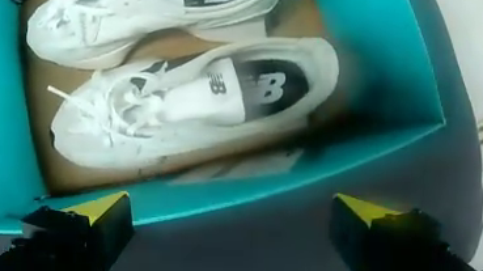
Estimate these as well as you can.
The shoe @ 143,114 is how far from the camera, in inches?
It's about 8.5 inches away.
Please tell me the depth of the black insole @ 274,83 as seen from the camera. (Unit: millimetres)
Approximately 264 millimetres.
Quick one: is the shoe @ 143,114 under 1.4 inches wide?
No
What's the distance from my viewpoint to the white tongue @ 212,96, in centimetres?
Its depth is about 21.4 centimetres.
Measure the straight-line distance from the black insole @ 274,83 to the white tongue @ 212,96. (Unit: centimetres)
About 7.5 centimetres, straight-line.
